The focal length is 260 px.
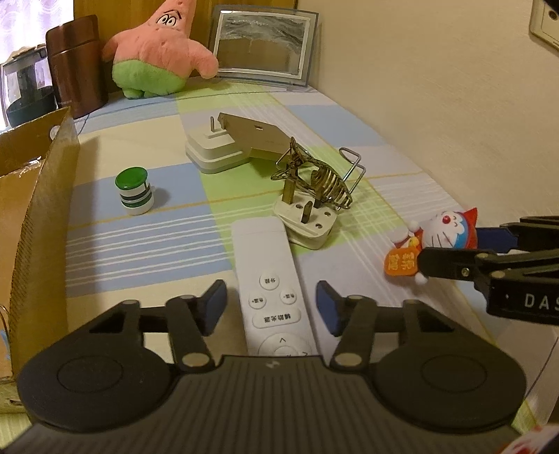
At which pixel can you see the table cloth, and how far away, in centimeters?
(147,241), 19.4 centimeters

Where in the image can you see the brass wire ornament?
(314, 176)

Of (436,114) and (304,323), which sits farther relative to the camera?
(436,114)

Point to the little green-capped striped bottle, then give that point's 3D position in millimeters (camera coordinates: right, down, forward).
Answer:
(135, 190), at (-116, -26, 197)

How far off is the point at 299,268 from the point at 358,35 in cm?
41.8

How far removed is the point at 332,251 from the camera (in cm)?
20.6

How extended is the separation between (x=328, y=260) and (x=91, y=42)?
51.6cm

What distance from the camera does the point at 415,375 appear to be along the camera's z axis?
0.047 m

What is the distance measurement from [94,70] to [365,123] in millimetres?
509

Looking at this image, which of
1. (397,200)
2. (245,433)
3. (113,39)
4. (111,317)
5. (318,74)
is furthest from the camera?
(318,74)

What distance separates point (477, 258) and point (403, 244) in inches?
2.96

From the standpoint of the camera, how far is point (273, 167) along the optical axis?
279mm

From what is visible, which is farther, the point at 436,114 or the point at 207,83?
the point at 207,83

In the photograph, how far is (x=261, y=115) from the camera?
376mm

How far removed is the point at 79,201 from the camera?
0.215 meters

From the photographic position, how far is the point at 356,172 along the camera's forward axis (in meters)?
0.292

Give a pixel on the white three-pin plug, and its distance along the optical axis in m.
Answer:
(309, 222), 0.198 m

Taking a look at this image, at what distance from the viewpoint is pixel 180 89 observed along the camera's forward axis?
0.425 meters

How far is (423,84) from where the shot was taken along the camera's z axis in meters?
0.282

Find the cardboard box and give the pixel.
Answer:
(38, 196)

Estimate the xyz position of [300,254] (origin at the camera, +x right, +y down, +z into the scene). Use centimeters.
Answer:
(2.2, 2.5, 20.1)

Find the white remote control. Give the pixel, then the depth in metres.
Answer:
(271, 279), 0.161 metres

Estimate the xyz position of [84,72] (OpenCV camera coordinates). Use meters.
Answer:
(-0.341, -0.270, 0.320)
